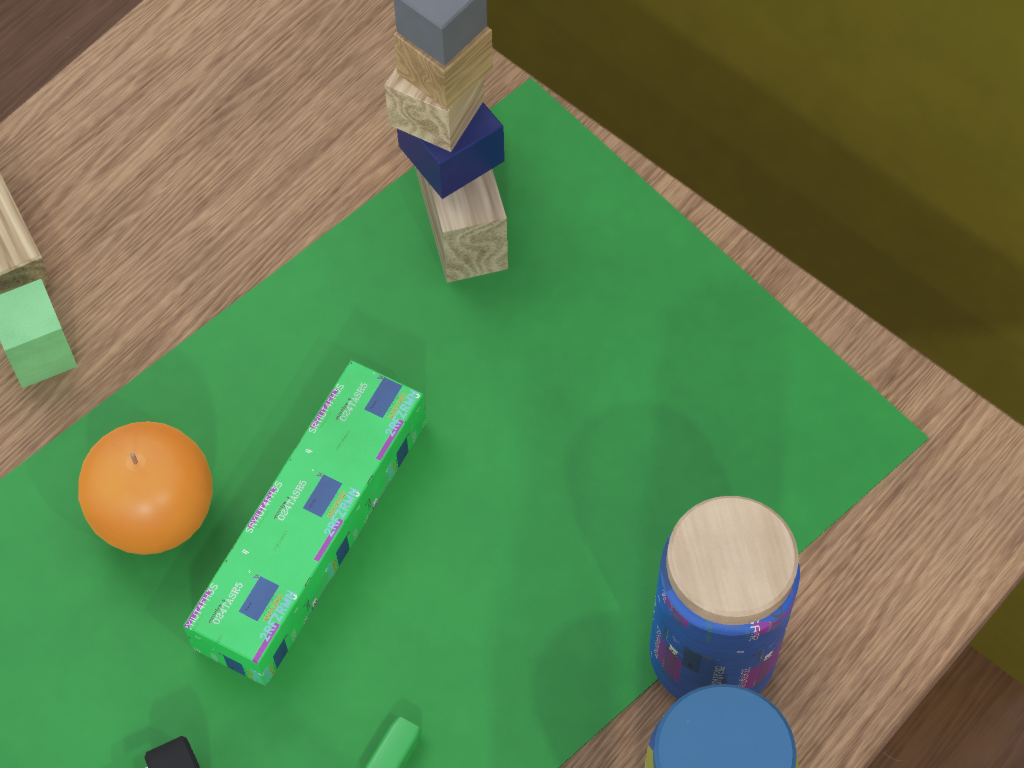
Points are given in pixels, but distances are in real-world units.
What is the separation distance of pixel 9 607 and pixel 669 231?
1.428ft

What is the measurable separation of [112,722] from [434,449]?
231 millimetres

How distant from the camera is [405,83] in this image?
115.8 centimetres

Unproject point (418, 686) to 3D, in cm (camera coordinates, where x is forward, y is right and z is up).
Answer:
(114.5, -5.0, -16.1)

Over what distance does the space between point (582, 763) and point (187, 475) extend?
0.847 feet

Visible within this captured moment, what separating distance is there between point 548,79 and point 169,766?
77.9 cm

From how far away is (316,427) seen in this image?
117.3 cm

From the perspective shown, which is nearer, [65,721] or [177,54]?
[65,721]

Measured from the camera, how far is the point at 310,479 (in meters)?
1.159

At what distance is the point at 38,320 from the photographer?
47.13 inches

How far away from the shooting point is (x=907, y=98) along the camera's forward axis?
1379mm

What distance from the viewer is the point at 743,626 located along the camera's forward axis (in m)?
1.028

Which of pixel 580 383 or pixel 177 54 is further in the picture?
pixel 177 54

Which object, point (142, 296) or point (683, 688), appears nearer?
point (683, 688)

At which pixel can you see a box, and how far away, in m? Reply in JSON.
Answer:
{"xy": [306, 523], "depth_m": 1.148}

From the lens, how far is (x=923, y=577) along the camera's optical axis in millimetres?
1172

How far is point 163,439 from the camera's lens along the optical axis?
1.145 m

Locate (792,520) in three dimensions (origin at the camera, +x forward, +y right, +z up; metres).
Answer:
(1.186, 0.155, -0.075)
